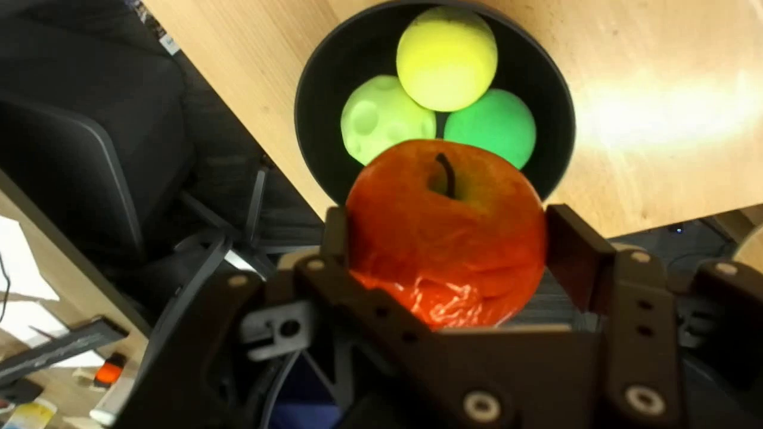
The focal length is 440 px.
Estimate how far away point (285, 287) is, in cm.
11.1
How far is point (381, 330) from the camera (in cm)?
8.3
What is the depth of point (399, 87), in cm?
30.4
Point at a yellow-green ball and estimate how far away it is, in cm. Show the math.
Pixel: (446, 46)
Edge pixels: (396, 58), (497, 58)
Span in the image = 497 − 396 = 101 px
Actual span ≈ 6.3 cm
Depth = focal length × actual span / span in the image = 440 × 6.3 / 101 = 27.4 cm
